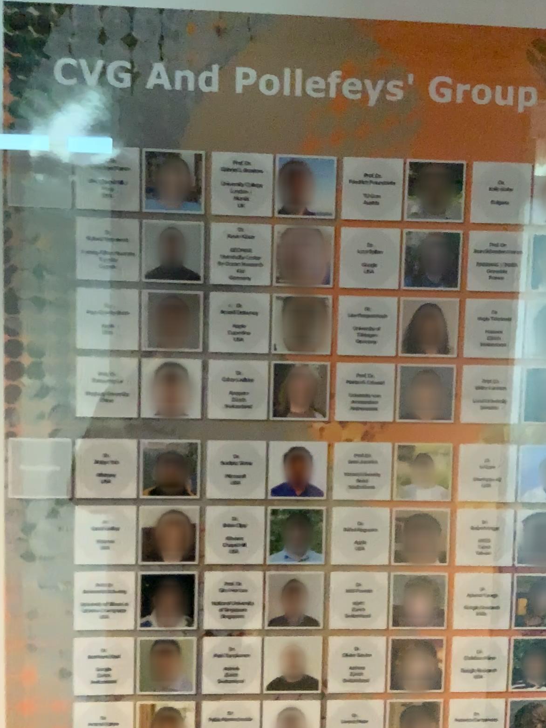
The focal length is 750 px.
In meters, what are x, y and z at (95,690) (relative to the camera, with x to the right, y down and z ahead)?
(-0.21, 0.39, 0.90)

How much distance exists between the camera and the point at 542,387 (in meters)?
0.90

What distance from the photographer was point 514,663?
92 cm

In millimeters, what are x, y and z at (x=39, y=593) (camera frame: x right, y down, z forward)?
(-277, 272, 889)

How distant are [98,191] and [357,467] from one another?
17.4 inches

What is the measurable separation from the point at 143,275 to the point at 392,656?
0.55 meters

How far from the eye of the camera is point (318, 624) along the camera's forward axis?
907 millimetres

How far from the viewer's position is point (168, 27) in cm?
86

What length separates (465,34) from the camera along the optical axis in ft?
2.88

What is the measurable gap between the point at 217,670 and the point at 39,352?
437 mm

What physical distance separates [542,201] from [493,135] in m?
0.10

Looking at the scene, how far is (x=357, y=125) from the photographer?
0.88 metres

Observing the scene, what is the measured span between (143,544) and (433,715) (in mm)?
418

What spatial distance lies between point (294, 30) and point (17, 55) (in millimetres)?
313

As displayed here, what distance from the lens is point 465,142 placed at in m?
0.88

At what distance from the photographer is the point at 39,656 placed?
0.89 m

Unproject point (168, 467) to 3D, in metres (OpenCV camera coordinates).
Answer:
(-0.12, 0.12, 0.89)

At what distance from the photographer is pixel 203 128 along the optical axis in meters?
0.87
